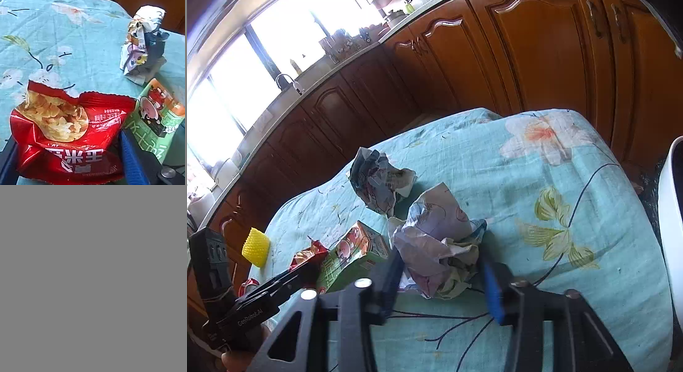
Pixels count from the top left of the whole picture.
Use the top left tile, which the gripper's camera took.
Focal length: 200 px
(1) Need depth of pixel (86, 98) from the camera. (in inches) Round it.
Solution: 5 inches
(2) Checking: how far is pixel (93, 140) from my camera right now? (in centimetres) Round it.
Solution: 11 centimetres
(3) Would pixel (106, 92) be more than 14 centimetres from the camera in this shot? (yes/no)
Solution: Yes
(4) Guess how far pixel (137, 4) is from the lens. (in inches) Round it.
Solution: 29 inches
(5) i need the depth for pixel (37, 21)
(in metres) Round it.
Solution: 0.22 metres
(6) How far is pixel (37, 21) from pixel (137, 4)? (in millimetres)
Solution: 634 millimetres
